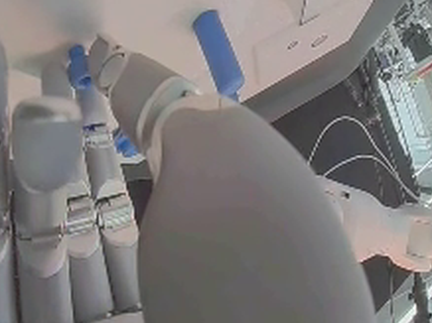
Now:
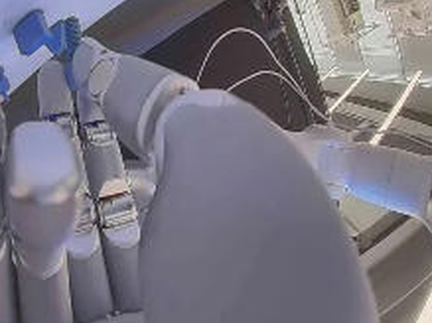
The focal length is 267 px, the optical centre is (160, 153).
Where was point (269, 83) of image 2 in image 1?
[365, 165]
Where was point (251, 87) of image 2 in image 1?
[348, 169]
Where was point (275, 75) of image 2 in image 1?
[370, 158]
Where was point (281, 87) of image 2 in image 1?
[375, 169]
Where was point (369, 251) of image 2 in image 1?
out of view
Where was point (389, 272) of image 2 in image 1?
out of view
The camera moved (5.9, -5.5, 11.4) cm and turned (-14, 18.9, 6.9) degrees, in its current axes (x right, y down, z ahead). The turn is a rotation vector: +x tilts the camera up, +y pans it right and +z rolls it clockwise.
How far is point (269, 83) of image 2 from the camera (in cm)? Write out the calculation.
Match in image 1: (365, 165)
Lens distortion: too large to triangulate
Estimated depth ≈ 67.2 cm
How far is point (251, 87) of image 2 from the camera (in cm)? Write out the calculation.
Match in image 1: (348, 169)
Lens distortion: too large to triangulate
Estimated depth ≈ 67.2 cm
